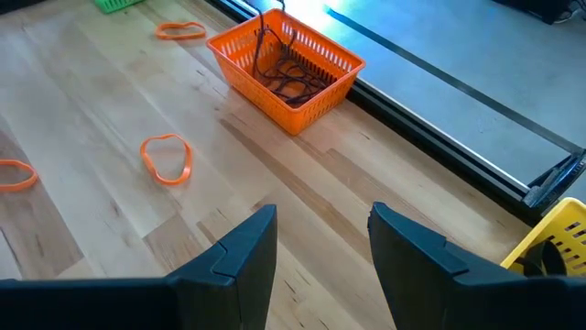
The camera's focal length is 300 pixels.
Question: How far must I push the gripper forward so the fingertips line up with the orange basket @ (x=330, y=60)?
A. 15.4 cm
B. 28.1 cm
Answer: B

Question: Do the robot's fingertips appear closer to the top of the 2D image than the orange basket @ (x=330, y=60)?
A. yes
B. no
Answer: B

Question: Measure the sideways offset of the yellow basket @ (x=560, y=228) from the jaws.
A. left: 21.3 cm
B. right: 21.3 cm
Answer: B

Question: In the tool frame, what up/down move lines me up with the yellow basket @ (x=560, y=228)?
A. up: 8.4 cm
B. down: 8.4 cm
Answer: B

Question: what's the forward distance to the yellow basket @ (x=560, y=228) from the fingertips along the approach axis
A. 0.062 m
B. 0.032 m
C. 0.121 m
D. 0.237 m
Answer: C

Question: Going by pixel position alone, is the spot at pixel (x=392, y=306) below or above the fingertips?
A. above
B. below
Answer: B

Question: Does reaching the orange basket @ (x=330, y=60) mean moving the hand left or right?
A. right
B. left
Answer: A

